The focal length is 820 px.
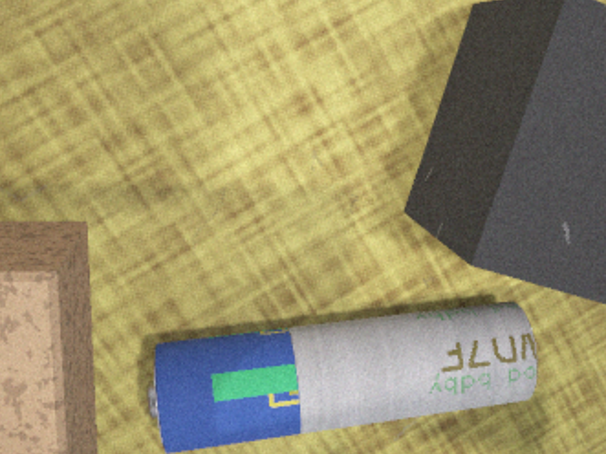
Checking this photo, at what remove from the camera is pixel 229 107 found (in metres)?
0.109

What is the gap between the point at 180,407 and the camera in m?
0.102

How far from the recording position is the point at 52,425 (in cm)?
8.8

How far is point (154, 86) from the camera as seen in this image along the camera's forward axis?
10.7cm

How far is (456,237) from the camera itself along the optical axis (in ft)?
0.302
